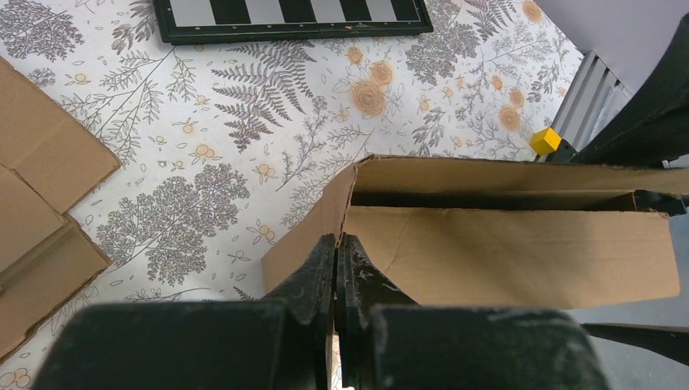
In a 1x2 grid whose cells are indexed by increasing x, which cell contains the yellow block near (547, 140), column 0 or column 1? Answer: Column 1.
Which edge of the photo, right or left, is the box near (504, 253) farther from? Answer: Left.
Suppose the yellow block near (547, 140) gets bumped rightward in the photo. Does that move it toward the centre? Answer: No.
